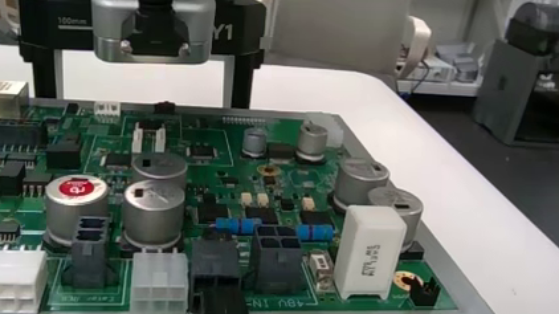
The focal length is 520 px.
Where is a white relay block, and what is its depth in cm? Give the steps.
Pixel: (370, 248)
Edge pixels: (360, 294), (379, 207)
Span in the image = √((379 - 360)² + (294 - 207)²) = 89 px
Physical span ≈ 2.4 cm
Distance from the camera = focal length · physical span / span in the image = 520 · 2.4 / 89 = 14.0 cm
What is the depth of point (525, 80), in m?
2.48
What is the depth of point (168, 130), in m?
0.23
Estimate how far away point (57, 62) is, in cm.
25.7
